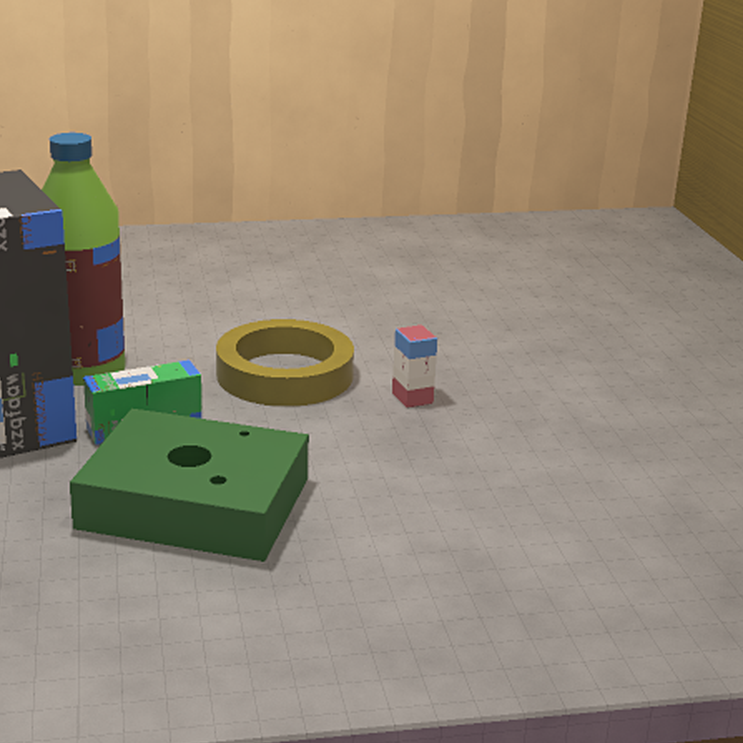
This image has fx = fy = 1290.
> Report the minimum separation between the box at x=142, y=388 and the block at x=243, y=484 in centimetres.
1.8
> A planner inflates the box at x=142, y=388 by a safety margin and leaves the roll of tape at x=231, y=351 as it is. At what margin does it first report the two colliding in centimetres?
3.9
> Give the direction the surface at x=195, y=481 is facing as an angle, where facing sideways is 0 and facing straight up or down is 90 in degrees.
90
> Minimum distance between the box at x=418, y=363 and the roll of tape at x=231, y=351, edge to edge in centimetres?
3.4
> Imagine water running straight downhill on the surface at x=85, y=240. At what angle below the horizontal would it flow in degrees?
90
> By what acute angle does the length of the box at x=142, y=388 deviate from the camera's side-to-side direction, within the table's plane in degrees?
26
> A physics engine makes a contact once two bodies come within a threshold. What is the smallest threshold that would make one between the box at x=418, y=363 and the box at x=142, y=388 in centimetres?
15.0
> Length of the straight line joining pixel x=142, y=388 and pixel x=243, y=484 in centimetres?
14.1
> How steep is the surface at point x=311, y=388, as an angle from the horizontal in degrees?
90
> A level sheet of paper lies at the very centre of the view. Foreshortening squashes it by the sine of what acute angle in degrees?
26
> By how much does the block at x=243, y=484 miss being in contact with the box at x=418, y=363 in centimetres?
12.6
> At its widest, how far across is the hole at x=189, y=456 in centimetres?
2.8
